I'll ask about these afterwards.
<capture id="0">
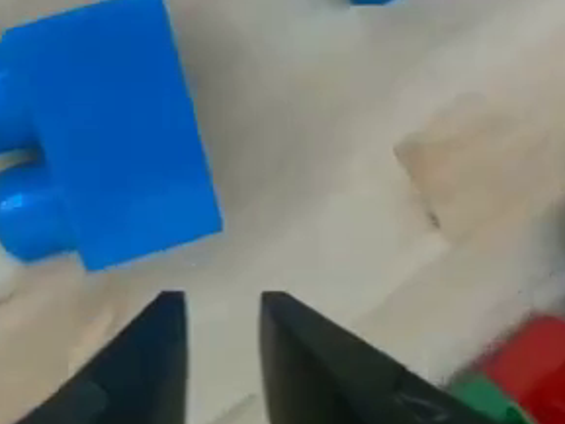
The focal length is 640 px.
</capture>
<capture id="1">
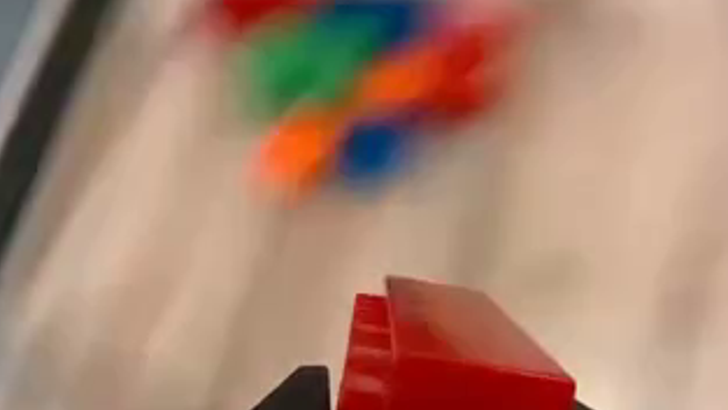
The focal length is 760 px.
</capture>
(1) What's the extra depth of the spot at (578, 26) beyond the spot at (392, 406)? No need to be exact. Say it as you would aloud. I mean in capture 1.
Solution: thirty-five centimetres
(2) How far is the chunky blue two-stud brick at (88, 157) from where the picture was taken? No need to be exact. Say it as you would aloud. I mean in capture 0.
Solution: fifteen centimetres
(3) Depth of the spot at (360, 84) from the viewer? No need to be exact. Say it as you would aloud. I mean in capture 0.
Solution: twenty centimetres
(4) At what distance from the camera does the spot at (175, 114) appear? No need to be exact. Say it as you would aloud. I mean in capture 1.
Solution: forty-two centimetres
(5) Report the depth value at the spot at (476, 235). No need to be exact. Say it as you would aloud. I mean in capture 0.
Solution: twenty-three centimetres
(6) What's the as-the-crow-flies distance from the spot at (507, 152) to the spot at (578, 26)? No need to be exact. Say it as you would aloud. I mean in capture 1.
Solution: eight centimetres
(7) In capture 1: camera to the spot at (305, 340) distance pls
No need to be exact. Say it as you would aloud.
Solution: thirty-eight centimetres
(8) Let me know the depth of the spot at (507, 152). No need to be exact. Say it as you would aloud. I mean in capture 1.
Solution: forty centimetres
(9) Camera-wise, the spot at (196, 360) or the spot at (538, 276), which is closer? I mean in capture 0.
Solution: the spot at (196, 360)
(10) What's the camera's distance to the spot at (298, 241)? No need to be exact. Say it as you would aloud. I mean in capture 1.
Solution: thirty-nine centimetres
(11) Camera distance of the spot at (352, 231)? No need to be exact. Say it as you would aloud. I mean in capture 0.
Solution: twenty-one centimetres
